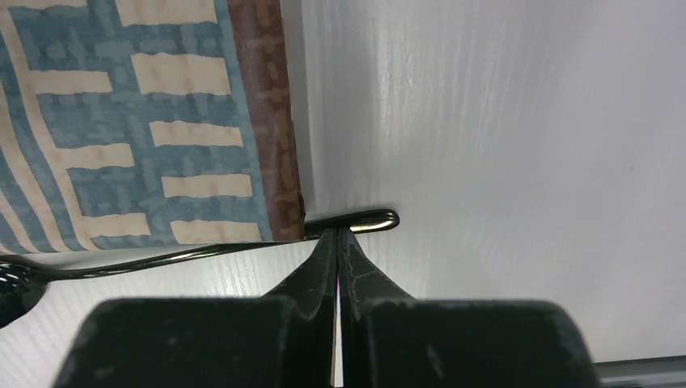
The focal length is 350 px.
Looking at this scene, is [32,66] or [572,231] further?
[572,231]

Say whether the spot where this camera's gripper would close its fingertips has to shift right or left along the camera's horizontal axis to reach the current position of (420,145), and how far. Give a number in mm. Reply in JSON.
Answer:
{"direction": "right", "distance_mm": 32}

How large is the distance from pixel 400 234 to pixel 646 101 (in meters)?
0.108

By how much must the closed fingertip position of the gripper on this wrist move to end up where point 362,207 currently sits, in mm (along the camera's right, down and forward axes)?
(11, -12, -1)

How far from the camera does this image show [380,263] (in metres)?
0.166

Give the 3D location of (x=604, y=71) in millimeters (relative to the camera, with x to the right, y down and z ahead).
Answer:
(96, -45, 126)

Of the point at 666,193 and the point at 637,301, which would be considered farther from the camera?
the point at 637,301

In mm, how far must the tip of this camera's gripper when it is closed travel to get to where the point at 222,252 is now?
52

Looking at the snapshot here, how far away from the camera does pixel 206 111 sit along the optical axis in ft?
0.363

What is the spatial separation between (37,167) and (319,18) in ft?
0.351

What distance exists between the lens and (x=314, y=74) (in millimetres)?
119

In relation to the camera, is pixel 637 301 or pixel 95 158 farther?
pixel 637 301

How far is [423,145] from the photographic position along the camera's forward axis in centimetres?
13.6

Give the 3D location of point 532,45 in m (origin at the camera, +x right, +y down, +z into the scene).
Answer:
(0.066, -0.052, 0.120)

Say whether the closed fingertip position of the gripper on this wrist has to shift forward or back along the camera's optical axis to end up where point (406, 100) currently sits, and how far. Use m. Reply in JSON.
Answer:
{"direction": "back", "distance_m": 0.023}

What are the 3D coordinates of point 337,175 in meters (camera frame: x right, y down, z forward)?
(-0.001, -0.008, 0.140)

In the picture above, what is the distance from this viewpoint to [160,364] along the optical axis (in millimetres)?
31

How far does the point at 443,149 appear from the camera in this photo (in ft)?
0.450

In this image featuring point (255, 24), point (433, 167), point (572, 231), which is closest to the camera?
point (255, 24)

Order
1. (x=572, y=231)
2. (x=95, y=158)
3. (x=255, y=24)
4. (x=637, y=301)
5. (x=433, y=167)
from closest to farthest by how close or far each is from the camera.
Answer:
(x=255, y=24)
(x=95, y=158)
(x=433, y=167)
(x=572, y=231)
(x=637, y=301)

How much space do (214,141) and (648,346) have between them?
0.912 feet

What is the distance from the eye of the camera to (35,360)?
0.182 meters

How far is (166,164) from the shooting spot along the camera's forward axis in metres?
0.120

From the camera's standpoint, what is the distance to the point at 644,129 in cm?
13.9

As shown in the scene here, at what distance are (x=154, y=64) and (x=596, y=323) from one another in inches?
10.00

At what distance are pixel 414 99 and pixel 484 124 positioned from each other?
30 millimetres

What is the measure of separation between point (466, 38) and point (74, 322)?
21.5cm
